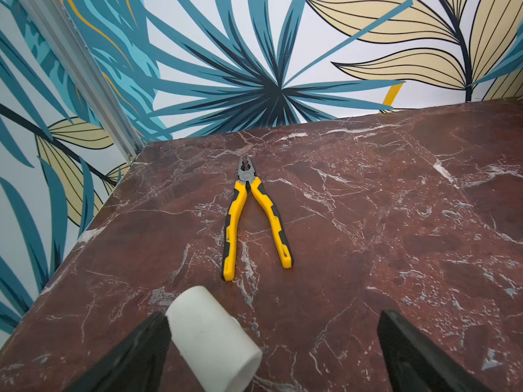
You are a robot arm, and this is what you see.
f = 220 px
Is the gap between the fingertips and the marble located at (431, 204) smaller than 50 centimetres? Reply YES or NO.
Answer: YES
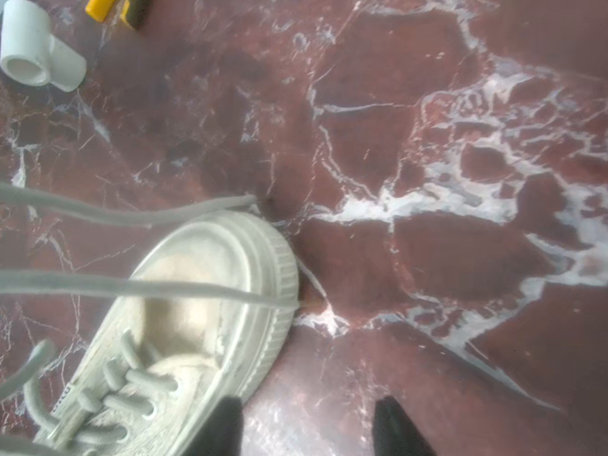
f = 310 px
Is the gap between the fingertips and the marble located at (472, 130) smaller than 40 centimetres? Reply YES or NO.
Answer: YES
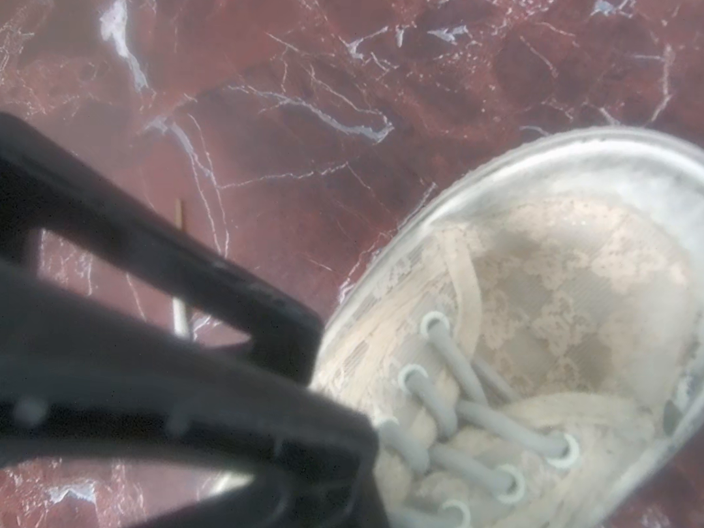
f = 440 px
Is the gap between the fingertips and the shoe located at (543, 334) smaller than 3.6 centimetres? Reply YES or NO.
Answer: NO
